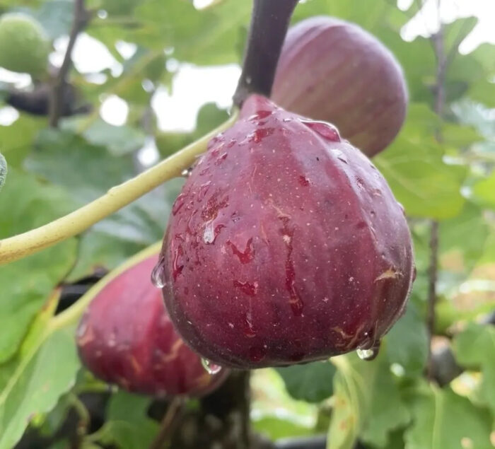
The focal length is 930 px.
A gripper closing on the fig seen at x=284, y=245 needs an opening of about 4.9 centimetres.
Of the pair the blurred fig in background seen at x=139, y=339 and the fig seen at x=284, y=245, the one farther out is the blurred fig in background.
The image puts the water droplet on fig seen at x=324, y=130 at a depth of 19.4 centimetres.
